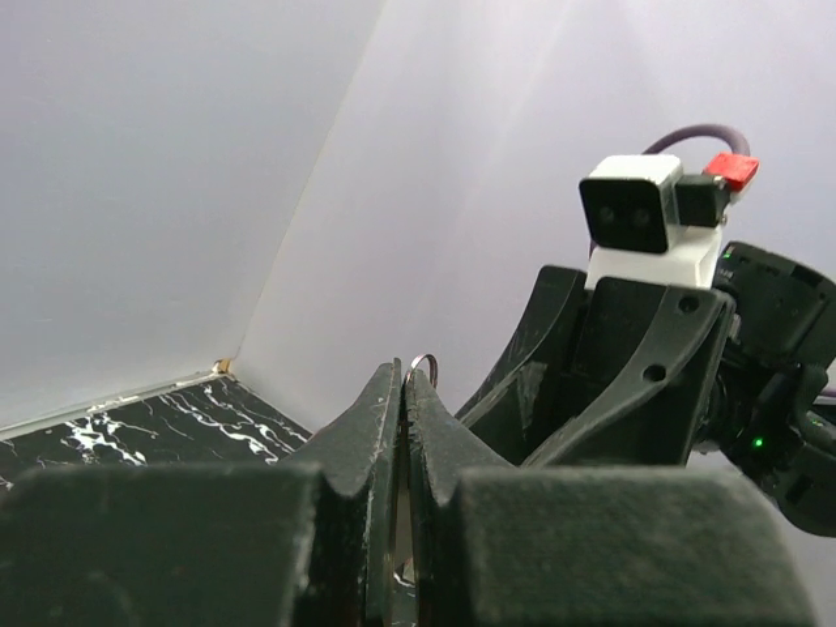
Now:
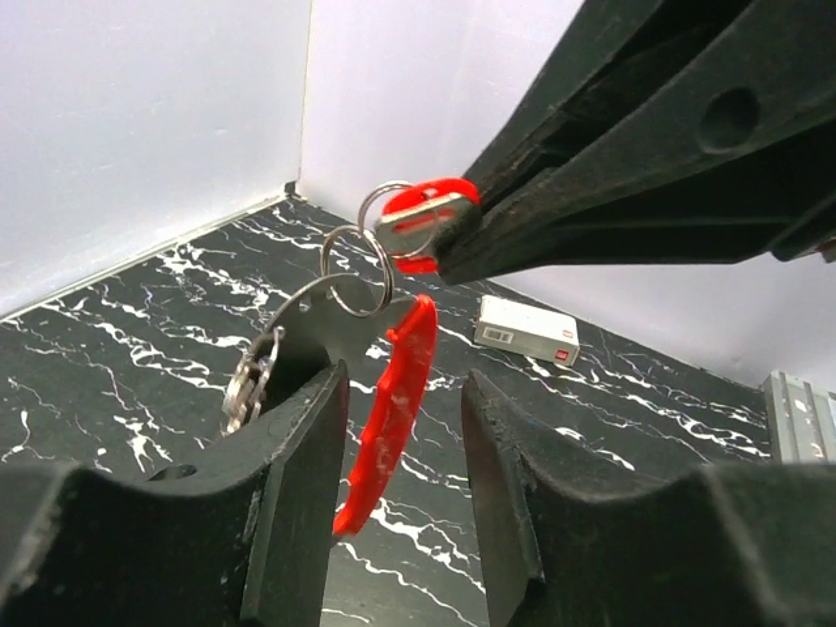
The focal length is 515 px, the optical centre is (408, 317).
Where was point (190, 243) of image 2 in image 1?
[107, 413]
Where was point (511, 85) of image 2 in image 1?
[466, 322]
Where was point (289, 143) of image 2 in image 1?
[237, 321]
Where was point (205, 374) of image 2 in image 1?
hidden
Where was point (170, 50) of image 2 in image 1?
[156, 224]
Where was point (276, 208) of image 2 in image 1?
[208, 386]
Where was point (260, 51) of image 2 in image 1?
[238, 239]
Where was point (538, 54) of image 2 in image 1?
[495, 303]
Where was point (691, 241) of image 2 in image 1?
moved
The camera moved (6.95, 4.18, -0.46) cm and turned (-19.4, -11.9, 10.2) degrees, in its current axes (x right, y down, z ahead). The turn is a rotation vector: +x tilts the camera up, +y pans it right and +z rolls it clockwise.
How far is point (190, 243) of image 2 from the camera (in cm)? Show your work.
Same point in image 1: (107, 413)
Lens distortion: small
Without the rotation = (107, 413) rotated by (19.4, 11.9, -10.2) degrees = (245, 274)
Disparity in x = 245 - 190 = 55 px
Pixels from centre = 245 - 408 = -163 px
Depth = (focal length · move right - pixels from centre · move ahead) / disparity = (515 · 6.95 - (-163) · (-0.46)) / 55 = (3579.25 - 74.98) / 55 = 3504.27 / 55 = 63.7 cm
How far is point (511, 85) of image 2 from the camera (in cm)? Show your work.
Same point in image 1: (466, 322)
Lens distortion: small
Without the rotation = (466, 322) rotated by (19.4, 11.9, -10.2) degrees = (569, 115)
Disparity in x = 569 - 511 = 58 px
Pixels from centre = 569 - 408 = 161 px
Depth = (focal length · move right - pixels from centre · move ahead) / disparity = (515 · 6.95 - 161 · (-0.46)) / 58 = (3579.25 - (-74.06)) / 58 = 3653.31 / 58 = 63.0 cm
